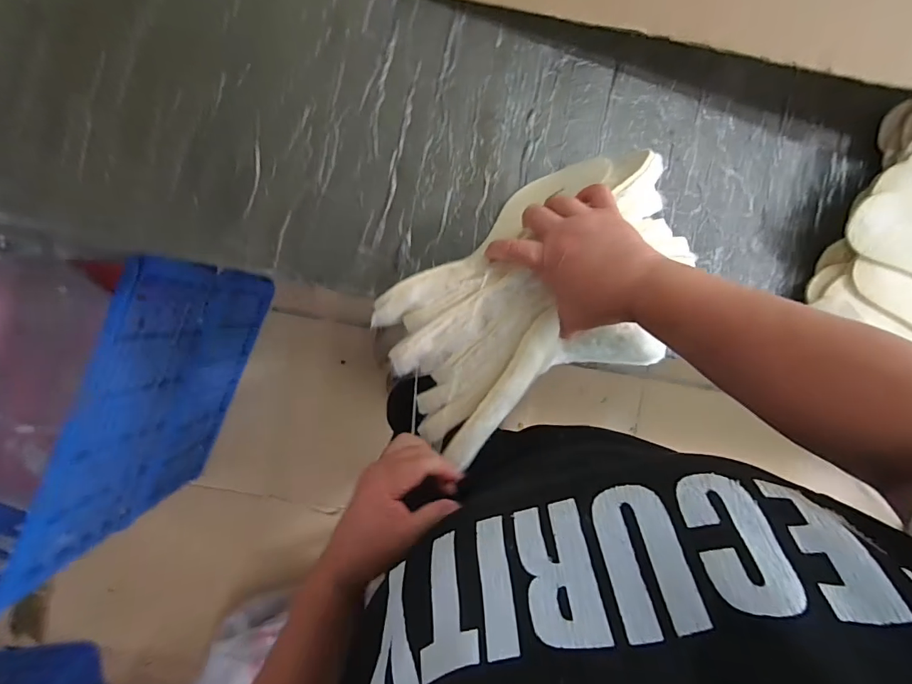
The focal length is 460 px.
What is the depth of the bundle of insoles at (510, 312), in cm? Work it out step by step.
Edges: (371, 327), (663, 163)
Actual size ≈ 32.5 cm
Apparent size = √((663 − 371)² + (327 − 163)²) = 335 px
Distance from the camera = focal length × actual size ÷ apparent size = 460 × 32.5 ÷ 335 = 44.6 cm
